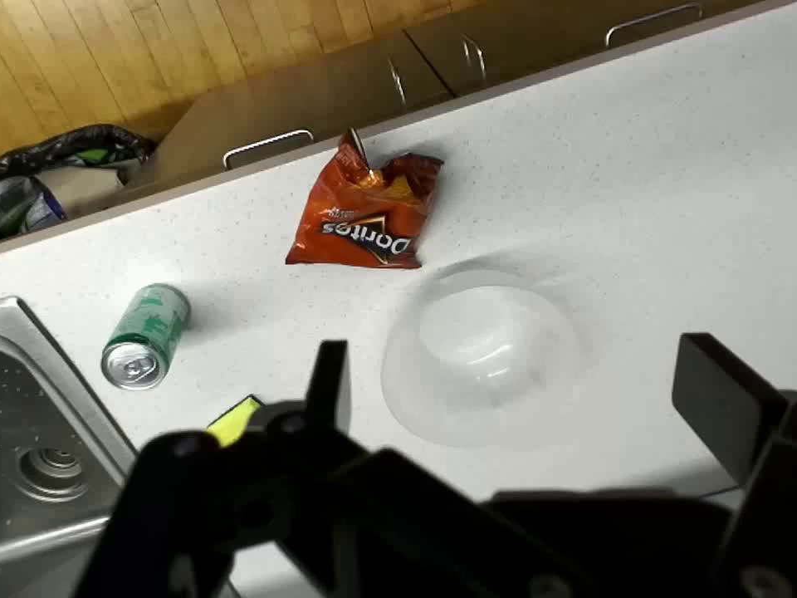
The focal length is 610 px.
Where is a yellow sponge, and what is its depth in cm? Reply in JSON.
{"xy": [229, 420], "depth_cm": 69.9}
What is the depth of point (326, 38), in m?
1.341
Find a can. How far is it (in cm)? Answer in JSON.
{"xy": [144, 339], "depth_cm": 52.4}
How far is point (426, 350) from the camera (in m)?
0.687
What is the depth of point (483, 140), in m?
0.562
